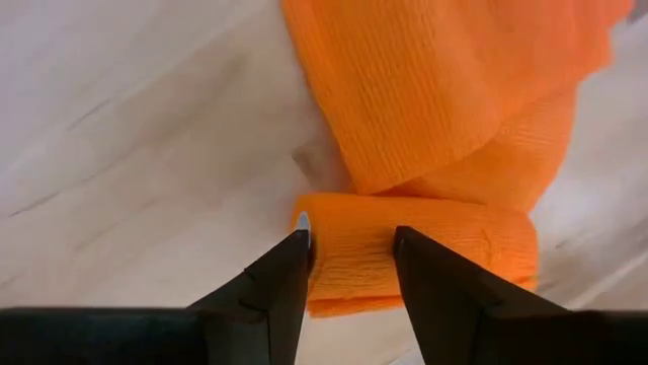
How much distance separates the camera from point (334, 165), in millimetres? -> 132 millimetres
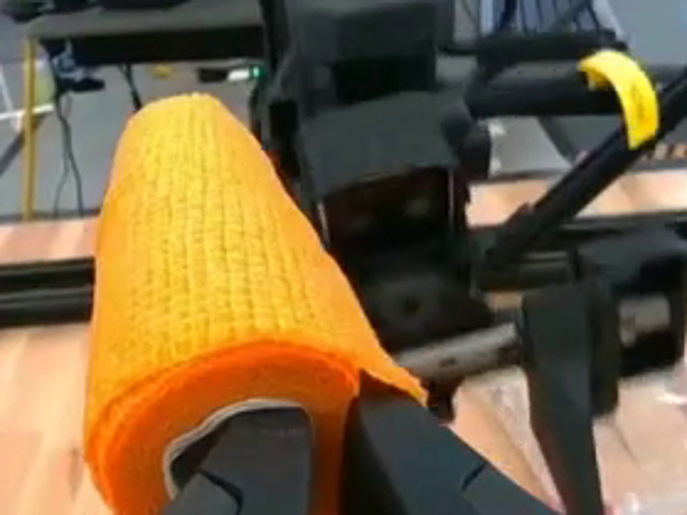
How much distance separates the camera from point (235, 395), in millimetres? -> 91 millimetres
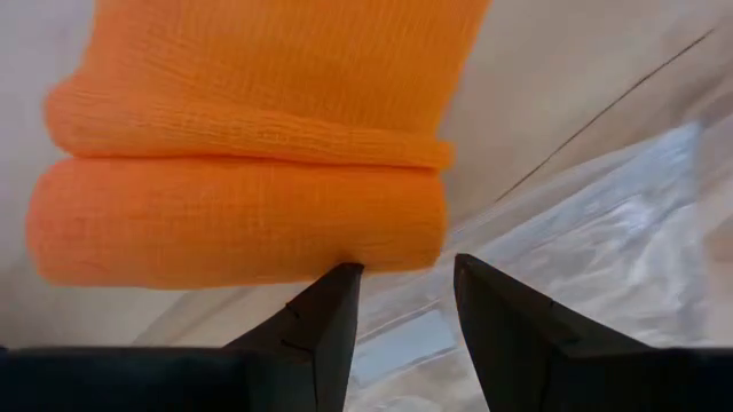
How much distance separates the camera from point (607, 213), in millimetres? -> 146 millimetres
